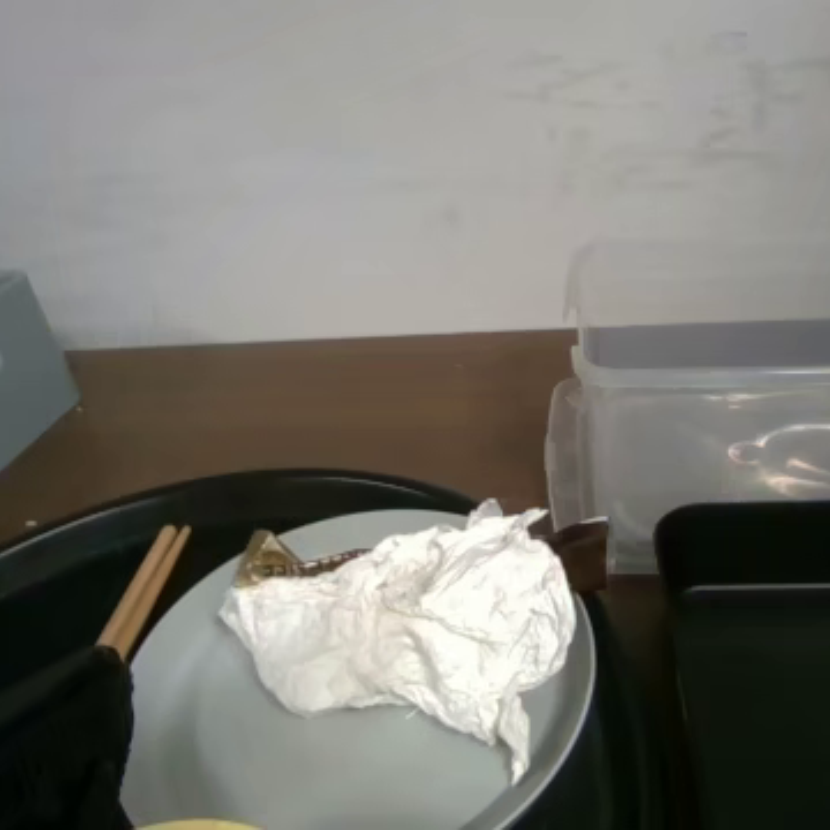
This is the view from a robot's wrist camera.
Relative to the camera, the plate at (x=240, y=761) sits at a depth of 282 millimeters.
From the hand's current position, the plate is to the left.
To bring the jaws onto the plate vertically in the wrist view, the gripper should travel 166 millimeters down.
